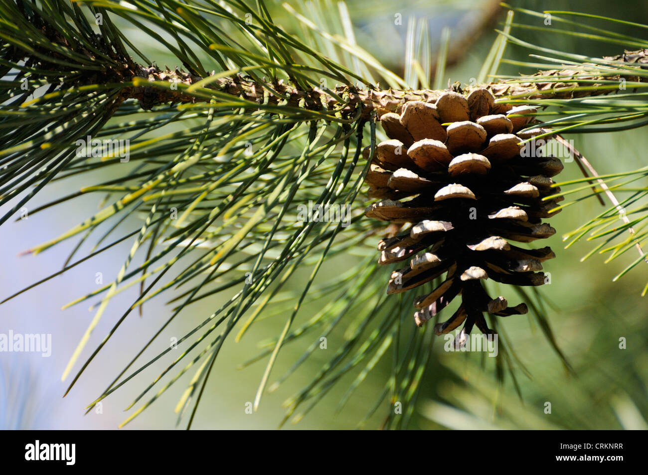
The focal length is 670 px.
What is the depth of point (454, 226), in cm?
20.2
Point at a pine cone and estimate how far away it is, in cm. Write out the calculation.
Position in the image: (461, 203)
Opposite edges: (455, 92), (467, 336)
Size in the image = sqrt((467 - 455)**2 + (336 - 92)**2) = 244 px
Real size ~ 7.3 cm
Depth = focal length * real size / size in the image = 670 * 7.3 / 244 = 20.0 cm
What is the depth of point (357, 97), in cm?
20.7
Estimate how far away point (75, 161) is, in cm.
20.2
